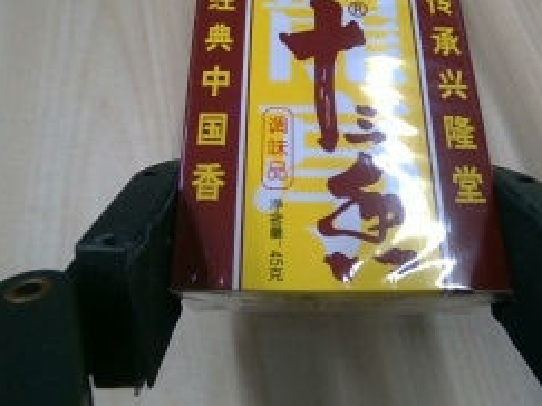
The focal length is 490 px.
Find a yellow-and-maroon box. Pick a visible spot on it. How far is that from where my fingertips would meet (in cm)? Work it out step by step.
Where the fingertips would meet: pixel (320, 195), depth ~ 11.2 cm
Yellow-and-maroon box: pixel (337, 208), depth ~ 7.9 cm
Ahead = object depth - fingertip depth = 7.9 - 11.2 = -3.3 cm
Right of the fingertips ~ 0.0 cm
Down from the fingertips ~ 0.0 cm
Total distance = sqrt(ahead**2 + right**2 + down**2) = sqrt((-3.3)**2 + 0.0**2 + 0.0**2) = 3.3 cm
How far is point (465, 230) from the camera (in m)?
0.078
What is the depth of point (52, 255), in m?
0.132
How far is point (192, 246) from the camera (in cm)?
7.9
